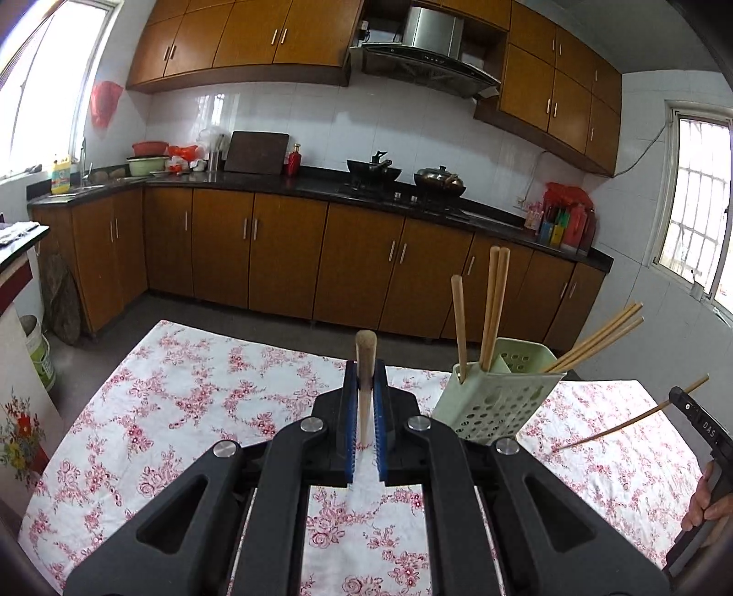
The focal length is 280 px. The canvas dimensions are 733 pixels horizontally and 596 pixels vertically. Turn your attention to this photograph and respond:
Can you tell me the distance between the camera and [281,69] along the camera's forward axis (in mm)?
1201

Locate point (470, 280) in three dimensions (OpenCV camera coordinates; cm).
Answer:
(58.2, -9.8, 149.8)

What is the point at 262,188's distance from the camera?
1264 millimetres

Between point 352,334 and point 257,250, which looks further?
point 352,334

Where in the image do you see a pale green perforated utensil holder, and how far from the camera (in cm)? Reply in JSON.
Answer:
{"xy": [496, 396], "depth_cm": 26.6}

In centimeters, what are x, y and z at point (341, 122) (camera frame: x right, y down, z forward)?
(-16.2, -115.7, 160.9)

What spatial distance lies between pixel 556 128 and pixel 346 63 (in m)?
1.364

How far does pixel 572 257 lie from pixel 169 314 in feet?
8.333

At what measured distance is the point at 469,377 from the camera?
0.871ft

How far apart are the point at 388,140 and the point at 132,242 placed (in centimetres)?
173.8

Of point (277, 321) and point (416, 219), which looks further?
point (277, 321)

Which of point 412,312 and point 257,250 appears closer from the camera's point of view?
point 257,250

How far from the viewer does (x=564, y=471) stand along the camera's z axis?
280 mm

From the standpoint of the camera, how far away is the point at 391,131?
1.642 metres

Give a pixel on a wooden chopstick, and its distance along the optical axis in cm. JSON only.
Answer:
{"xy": [365, 366], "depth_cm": 11.3}

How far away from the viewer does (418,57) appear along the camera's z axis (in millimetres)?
1074

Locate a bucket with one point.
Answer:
(39,355)

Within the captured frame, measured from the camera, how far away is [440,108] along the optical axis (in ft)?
5.157

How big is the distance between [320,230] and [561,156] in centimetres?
193.5

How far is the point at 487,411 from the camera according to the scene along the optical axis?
0.279 m
